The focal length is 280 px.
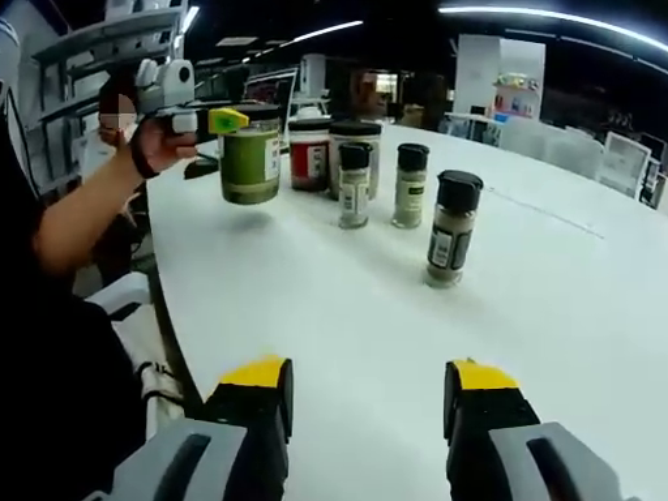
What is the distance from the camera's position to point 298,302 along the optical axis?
250 millimetres

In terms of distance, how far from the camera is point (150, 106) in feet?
0.86

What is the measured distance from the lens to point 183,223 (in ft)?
1.28

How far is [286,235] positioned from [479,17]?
521.7cm

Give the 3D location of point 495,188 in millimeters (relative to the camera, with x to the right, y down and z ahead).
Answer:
(339, -130, 501)

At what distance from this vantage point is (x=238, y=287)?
0.27 meters

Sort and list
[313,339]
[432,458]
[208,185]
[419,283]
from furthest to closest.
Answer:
[208,185] > [419,283] > [313,339] > [432,458]

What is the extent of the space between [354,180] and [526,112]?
3999 millimetres

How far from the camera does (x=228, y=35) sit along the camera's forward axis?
3937 mm

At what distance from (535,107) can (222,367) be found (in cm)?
425.5

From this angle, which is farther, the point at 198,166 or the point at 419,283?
the point at 198,166

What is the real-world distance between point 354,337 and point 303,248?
0.14m

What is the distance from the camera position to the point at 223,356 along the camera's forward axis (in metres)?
0.20

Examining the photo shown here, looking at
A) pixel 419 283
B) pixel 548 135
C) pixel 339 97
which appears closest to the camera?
pixel 419 283

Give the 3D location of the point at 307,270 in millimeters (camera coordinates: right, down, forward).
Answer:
(-28, 21, 289)

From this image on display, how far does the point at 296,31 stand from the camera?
4206 millimetres

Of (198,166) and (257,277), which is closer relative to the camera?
(257,277)

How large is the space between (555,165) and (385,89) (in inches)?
193.02

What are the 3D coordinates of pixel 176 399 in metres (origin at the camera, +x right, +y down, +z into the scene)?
(-0.157, 0.146, 0.207)

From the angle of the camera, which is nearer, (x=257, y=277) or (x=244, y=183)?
(x=257, y=277)

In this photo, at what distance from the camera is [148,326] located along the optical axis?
313 mm

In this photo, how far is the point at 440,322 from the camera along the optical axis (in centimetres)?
21.9

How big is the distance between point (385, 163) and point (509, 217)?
34.1 cm
